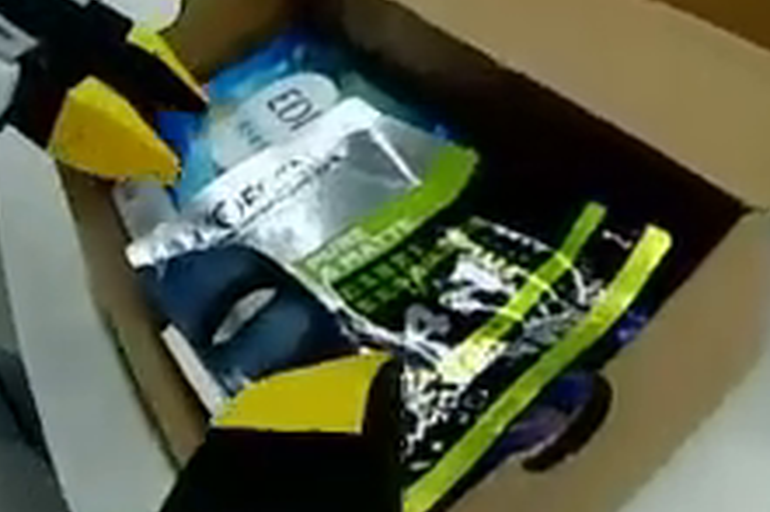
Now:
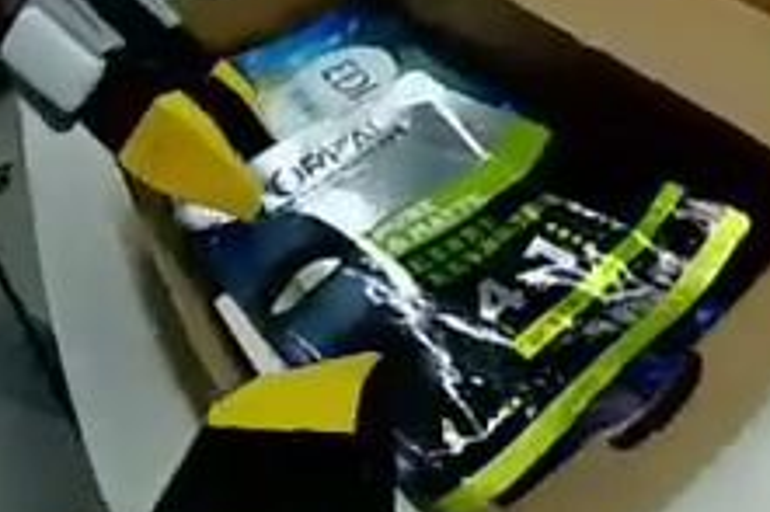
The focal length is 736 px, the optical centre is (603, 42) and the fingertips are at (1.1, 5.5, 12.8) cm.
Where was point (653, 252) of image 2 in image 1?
[573, 274]
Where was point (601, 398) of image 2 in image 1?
[519, 420]
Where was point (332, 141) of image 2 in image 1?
[272, 170]
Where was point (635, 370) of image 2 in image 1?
[556, 391]
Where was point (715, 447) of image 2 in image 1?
[648, 465]
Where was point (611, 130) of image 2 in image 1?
[538, 152]
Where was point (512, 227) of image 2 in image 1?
[440, 252]
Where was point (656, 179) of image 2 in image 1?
[580, 199]
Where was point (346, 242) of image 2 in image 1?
[282, 271]
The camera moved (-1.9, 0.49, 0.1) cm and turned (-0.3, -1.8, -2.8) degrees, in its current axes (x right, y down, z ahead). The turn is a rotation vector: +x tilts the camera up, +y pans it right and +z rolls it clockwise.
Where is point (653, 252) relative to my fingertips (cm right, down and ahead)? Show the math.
Match in image 1: (573, 274)
Lens distortion: small
With the camera's turn undone = (573, 274) rotated by (0.3, 1.8, 2.8) degrees = (585, 268)
Shift in x = 585 − 653 = -68 px
Pixels from centre = 585 − 603 = -18 px
Depth = (focal length × move right − pixels from centre × move ahead) / shift = (736 × (-1.9) − (-18) × 0.1) / (-68) = (-1398.4 − (-1.8)) / (-68) = -1396.6 / (-68) = 20.5 cm
Right of the camera ≈ 1.4 cm
Down from the camera ≈ 6.1 cm
From the fingertips = (right, down, depth) − fingertips = (1.4, 6.1, 20.5) − (1.1, 5.5, 12.8) = (0.3, 0.6, 7.7) cm
Between the fingers? no
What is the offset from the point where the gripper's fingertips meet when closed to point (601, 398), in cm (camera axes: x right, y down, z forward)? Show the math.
Match in image 1: (519, 420)
Lens distortion: too large to triangulate
Estimated depth ≈ 16.3 cm
Right of the camera ≈ -0.1 cm
Down from the camera ≈ 8.6 cm
From the fingertips = (right, down, depth) − fingertips = (-0.1, 8.6, 16.3) − (1.1, 5.5, 12.8) = (-1.2, 3.1, 3.5) cm
Between the fingers? no
